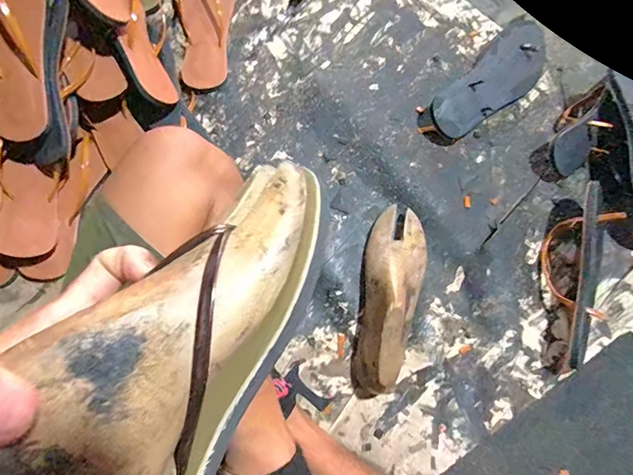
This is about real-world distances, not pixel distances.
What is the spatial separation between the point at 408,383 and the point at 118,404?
44.3 cm

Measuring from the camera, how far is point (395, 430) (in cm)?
53.4

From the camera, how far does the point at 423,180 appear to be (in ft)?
2.011

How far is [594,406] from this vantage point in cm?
52.5

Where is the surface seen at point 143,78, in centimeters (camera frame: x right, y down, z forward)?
(-23.1, -21.2, 55.4)

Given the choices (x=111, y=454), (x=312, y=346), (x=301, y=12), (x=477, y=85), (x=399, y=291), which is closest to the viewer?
(x=111, y=454)

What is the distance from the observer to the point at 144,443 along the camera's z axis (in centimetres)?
18.1

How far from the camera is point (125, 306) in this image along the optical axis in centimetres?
18.3

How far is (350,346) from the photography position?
55.8 cm

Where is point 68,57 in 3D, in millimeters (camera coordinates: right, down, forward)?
(-318, -231, 533)

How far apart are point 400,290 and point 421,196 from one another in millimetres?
171

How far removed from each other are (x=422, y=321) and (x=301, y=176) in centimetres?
39.4

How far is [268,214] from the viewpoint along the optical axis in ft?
0.709

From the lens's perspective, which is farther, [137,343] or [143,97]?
[143,97]

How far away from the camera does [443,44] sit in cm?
67.4

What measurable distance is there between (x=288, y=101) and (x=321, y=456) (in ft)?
1.612

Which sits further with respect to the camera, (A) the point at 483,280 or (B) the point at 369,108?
(B) the point at 369,108

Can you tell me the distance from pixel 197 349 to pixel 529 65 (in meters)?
0.671

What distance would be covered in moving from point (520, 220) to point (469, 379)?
23.5cm

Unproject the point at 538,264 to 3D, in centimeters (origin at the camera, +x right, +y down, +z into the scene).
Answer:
(30.9, 3.8, 57.9)

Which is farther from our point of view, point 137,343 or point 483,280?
point 483,280

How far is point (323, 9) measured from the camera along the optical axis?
68.8 cm

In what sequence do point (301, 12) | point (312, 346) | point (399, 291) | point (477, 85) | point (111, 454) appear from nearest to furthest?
point (111, 454) → point (399, 291) → point (312, 346) → point (477, 85) → point (301, 12)
